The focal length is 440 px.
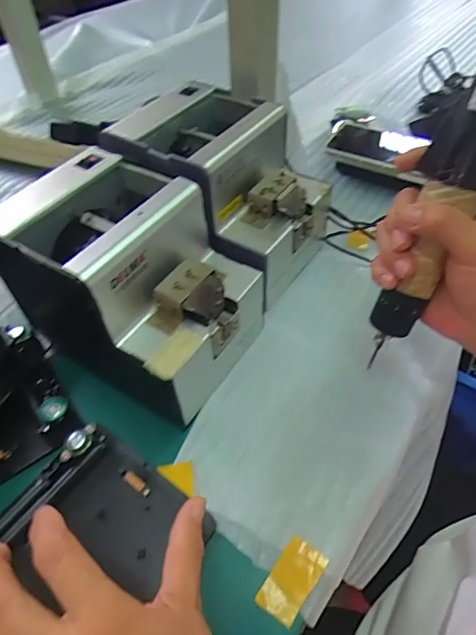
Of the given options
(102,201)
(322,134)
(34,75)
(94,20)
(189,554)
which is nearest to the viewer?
(189,554)

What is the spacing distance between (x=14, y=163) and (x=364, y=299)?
1.738 ft

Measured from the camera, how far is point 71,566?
213 mm

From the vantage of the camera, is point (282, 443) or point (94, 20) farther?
point (94, 20)

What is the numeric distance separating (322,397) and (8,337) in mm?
277

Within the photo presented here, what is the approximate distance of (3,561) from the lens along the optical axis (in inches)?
8.95

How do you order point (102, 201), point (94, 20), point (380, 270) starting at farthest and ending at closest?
1. point (94, 20)
2. point (102, 201)
3. point (380, 270)

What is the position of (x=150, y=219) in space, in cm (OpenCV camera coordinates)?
(-6.3, -7.1, 31.9)

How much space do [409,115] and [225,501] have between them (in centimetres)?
62.4

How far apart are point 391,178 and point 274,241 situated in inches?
9.84

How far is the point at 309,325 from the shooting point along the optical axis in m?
0.42

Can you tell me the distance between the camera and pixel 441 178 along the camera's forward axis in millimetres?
283

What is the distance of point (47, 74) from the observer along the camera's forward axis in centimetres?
79.7

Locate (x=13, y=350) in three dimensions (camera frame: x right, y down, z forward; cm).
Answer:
(-19.5, 2.9, 38.2)

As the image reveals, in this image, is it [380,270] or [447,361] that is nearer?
[380,270]

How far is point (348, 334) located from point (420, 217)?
0.15m

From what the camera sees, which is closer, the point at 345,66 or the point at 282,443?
the point at 282,443

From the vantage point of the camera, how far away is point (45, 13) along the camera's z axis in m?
2.08

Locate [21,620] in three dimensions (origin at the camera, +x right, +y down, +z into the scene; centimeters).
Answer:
(-9.7, 13.5, 19.6)

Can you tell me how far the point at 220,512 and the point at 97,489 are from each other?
0.10 meters

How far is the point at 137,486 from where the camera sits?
0.33 meters

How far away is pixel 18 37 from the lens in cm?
73.1

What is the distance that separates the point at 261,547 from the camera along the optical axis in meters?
0.30
